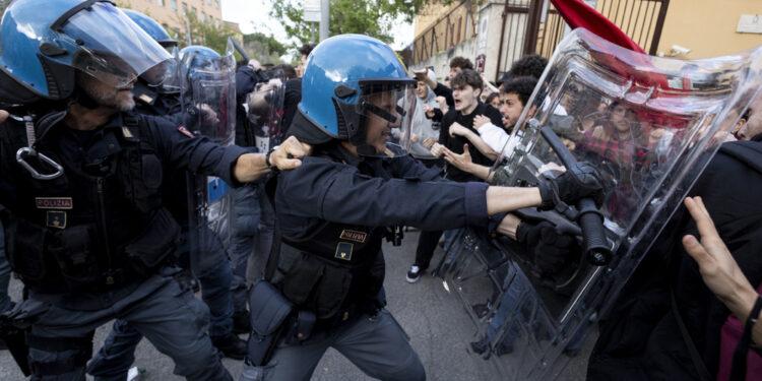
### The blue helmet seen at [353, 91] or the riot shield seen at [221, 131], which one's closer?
the blue helmet

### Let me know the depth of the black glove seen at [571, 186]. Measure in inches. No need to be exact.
41 in

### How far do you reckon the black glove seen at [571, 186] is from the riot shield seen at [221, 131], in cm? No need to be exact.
167 cm

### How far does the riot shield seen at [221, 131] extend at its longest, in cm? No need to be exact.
101 cm

